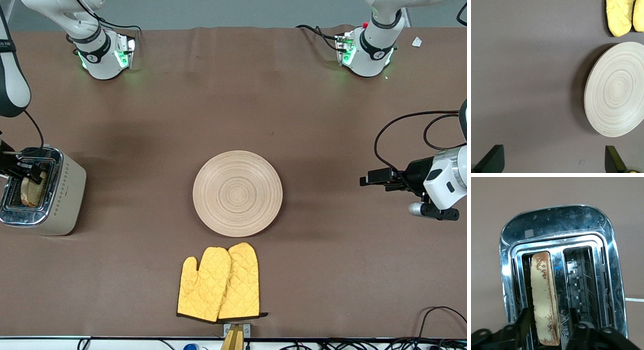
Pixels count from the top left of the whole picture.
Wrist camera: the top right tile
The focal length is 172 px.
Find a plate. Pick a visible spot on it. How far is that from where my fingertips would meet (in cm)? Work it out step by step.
Where the fingertips would meet: at (554, 155), depth ≈ 16.4 cm
Plate: at (621, 89), depth ≈ 55.6 cm
Forward = object depth − fingertip depth = 55.6 − 16.4 = 39.2 cm
Right of the fingertips ≈ 19.3 cm
Down from the fingertips ≈ -6.6 cm
Straight-line distance = √(forward² + right² + down²) = √(39.2² + 19.3² + (-6.6)²) = 44.2 cm
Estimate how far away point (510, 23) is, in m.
0.369
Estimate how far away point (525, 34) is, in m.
0.389
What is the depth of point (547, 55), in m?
0.426
